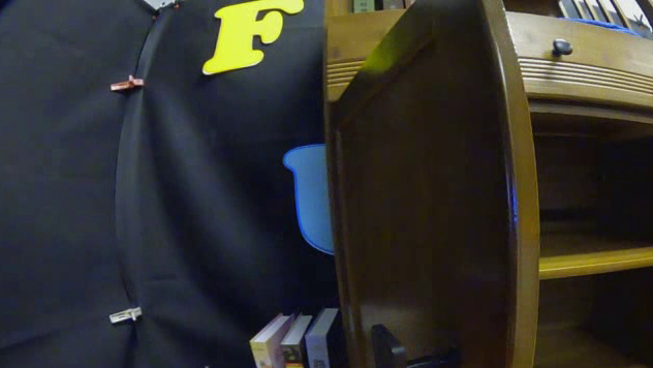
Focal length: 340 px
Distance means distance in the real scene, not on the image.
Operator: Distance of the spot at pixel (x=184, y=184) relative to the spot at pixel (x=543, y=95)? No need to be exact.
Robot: approx. 83 cm
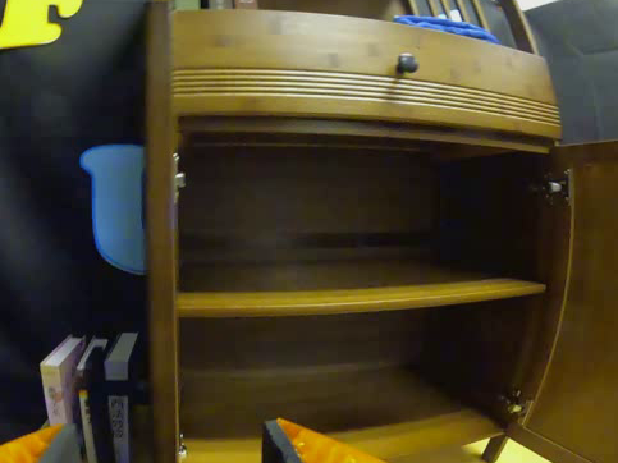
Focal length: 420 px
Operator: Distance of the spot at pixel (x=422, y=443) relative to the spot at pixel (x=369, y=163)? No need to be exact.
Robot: approx. 60 cm
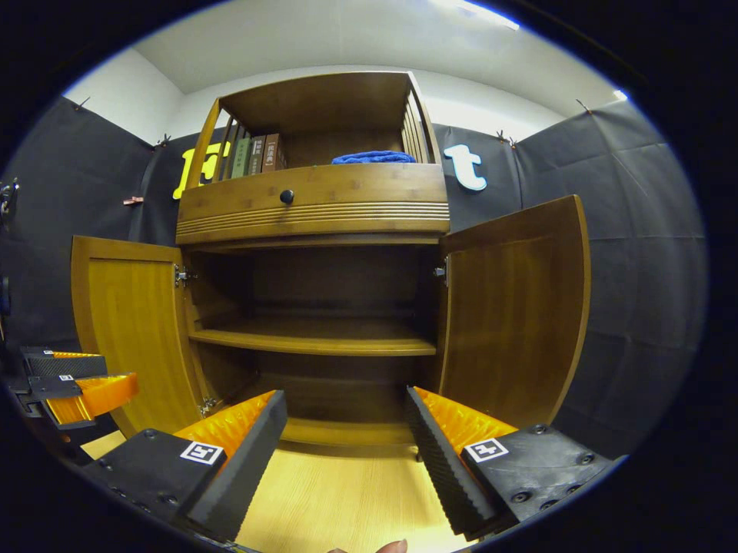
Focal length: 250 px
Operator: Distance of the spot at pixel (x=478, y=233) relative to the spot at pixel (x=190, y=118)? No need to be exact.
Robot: approx. 153 cm
